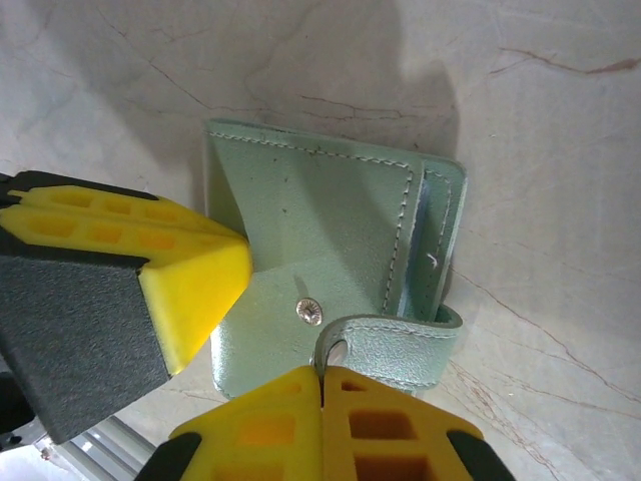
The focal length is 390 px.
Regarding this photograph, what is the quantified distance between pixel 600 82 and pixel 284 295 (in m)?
0.10

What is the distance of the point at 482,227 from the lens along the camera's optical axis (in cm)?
10.2

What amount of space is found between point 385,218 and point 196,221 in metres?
0.06

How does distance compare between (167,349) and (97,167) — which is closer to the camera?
(167,349)

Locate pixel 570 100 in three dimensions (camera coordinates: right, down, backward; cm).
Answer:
(5.5, -3.1, -8.4)

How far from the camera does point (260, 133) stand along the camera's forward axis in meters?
0.11

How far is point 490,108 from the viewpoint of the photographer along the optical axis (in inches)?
3.63

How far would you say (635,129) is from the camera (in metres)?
0.08

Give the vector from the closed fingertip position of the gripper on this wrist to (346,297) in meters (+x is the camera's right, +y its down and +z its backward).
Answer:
(0.007, -0.019, -0.020)

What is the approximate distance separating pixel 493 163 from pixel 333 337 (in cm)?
5.8

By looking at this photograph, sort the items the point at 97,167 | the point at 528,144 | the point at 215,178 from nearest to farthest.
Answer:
the point at 528,144
the point at 215,178
the point at 97,167

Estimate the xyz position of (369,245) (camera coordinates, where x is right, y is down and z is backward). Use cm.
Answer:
(1.4, 0.1, -10.4)

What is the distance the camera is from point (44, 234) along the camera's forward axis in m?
0.09

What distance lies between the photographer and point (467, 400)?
120 mm

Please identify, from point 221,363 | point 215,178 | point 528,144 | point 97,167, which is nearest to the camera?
point 528,144

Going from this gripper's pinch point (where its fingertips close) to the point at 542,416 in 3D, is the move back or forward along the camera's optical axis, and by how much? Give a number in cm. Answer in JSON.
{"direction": "forward", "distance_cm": 1.7}

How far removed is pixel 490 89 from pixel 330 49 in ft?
0.14

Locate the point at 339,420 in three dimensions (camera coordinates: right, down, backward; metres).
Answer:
(0.004, 0.030, -0.067)

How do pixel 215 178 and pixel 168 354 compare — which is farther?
pixel 215 178

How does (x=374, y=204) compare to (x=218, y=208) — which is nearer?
(x=374, y=204)

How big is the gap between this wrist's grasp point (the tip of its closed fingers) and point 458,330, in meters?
0.04

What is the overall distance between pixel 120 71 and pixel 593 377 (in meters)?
0.18

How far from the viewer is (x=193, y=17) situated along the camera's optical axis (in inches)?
4.90

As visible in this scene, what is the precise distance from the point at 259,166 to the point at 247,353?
6.7 cm

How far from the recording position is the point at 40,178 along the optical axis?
0.12 meters

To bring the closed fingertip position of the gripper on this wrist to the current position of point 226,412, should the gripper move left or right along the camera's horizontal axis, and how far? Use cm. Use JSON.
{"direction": "left", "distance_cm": 1.7}

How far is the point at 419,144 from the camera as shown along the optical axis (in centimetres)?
10.3
